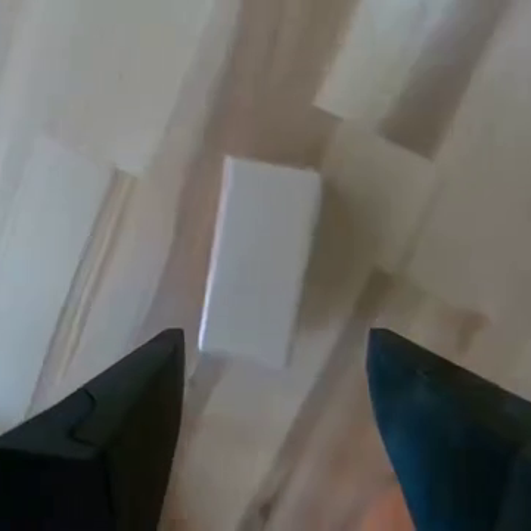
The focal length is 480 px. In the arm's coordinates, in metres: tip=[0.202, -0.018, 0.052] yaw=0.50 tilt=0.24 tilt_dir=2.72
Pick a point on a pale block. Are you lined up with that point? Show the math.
Pale block: pixel (261, 280)
Spot straight below the gripper: (290, 309)
Gap right in the image ≈ -0.009 m
Gap up in the image ≈ 0.008 m
Image right, in the arm's axes = (cos(yaw), sin(yaw)) = (cos(0.50), sin(0.50)) = (0.878, 0.479)
Image up, in the arm's axes = (-sin(yaw), cos(yaw)) = (-0.479, 0.878)
Move = gap right * image right + gap up * image up = -0.009 * (0.878, 0.479) + 0.008 * (-0.479, 0.878) = (-0.012, 0.003) m
Target = tip + move = (0.202, -0.018) + (-0.012, 0.003) = (0.190, -0.015) m
Length of the move = sqrt((-0.012)^2 + 0.003^2) = 0.012 m
Lined up (within 0.02 m)? 0.012 < 0.02, so yes
